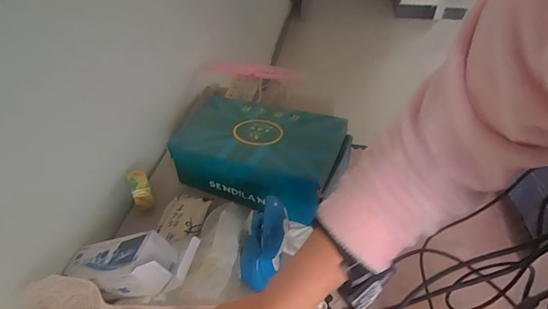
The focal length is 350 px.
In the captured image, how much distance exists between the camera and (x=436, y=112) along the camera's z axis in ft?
0.982

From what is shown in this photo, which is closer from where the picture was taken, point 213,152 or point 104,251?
point 104,251

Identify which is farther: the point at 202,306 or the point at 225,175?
the point at 225,175

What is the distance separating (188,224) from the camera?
2.147 ft

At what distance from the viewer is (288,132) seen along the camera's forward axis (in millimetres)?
727

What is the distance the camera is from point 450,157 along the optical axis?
300 mm

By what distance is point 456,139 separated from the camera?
287 millimetres

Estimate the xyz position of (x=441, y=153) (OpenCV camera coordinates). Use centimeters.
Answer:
(14.2, -0.1, 30.4)

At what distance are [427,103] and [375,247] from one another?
0.511 ft

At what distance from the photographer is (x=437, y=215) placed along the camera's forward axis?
1.190 ft

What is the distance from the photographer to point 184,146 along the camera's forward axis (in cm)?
71.5

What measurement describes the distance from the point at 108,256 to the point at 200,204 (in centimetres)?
20.8

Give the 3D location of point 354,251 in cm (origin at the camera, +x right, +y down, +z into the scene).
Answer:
(8.4, 10.1, 37.3)

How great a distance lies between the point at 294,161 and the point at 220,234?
20.0cm

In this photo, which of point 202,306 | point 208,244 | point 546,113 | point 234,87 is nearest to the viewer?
point 546,113

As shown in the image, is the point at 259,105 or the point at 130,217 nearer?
the point at 130,217

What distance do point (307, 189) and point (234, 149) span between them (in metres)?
0.164

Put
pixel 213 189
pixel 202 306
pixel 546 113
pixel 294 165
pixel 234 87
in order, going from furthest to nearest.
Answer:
pixel 234 87 > pixel 213 189 > pixel 294 165 > pixel 202 306 > pixel 546 113

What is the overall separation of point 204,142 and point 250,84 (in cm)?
37.9

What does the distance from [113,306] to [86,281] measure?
5.5 centimetres

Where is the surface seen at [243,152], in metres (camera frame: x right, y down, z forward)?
(-0.060, -0.005, 0.687)

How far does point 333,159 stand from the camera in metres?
0.700

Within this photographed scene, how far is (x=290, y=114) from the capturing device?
77.3 centimetres
